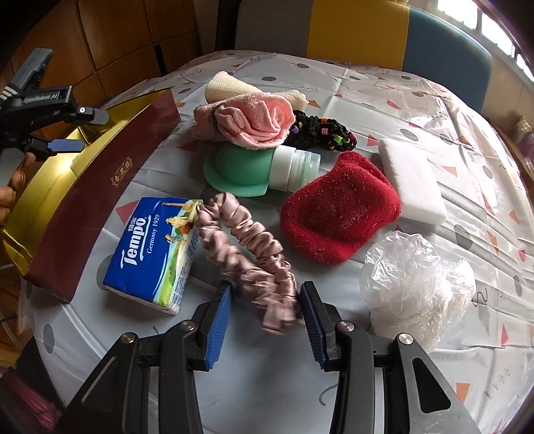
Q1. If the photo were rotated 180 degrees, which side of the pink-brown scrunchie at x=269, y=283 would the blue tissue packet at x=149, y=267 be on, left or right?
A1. right

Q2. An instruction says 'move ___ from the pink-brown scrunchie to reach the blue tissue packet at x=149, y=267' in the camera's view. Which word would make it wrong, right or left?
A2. right

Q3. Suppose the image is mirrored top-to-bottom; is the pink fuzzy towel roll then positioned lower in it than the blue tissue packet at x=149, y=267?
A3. yes

